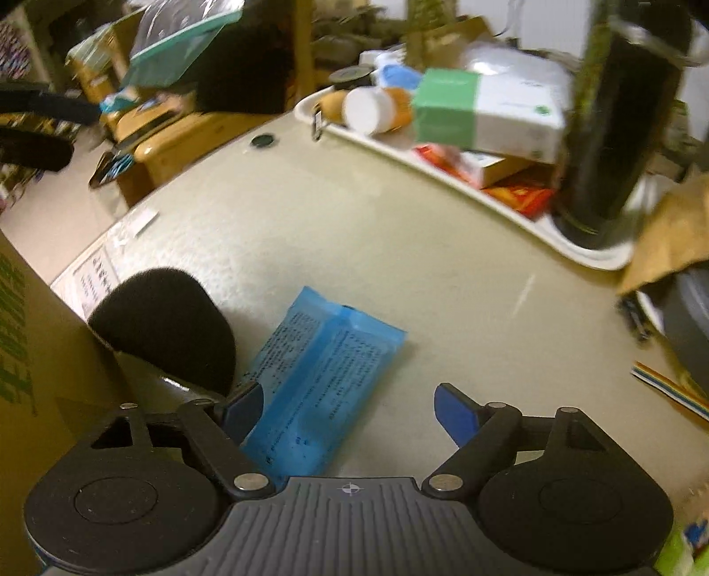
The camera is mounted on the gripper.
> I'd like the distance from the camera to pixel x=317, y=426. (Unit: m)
0.182 m
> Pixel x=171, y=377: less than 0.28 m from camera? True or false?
True
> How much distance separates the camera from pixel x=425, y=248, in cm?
25.9 cm
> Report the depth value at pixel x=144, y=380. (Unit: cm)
22.2 cm
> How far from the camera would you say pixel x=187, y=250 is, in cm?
28.8 cm
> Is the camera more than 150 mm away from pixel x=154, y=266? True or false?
True
